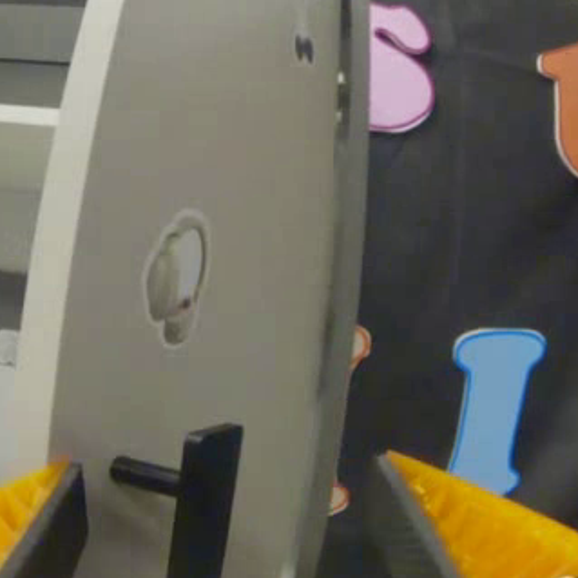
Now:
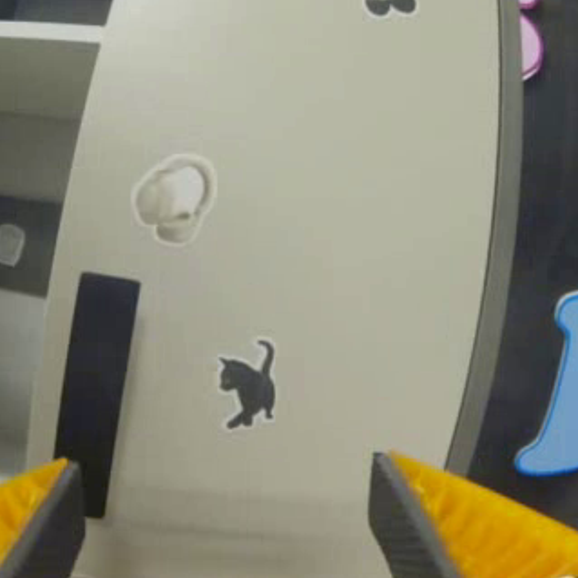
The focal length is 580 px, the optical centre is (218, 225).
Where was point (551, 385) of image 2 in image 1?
[455, 422]
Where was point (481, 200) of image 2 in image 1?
[322, 258]
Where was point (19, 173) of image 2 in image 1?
out of view
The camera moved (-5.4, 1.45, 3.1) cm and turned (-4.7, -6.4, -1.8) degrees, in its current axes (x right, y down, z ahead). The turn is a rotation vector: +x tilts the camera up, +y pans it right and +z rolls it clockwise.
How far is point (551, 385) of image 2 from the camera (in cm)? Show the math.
In image 1: (455, 422)
Lens distortion: too large to triangulate
Depth ≈ 74.7 cm
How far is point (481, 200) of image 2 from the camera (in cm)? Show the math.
In image 1: (322, 258)
Lens distortion: too large to triangulate
Depth ≈ 33.7 cm
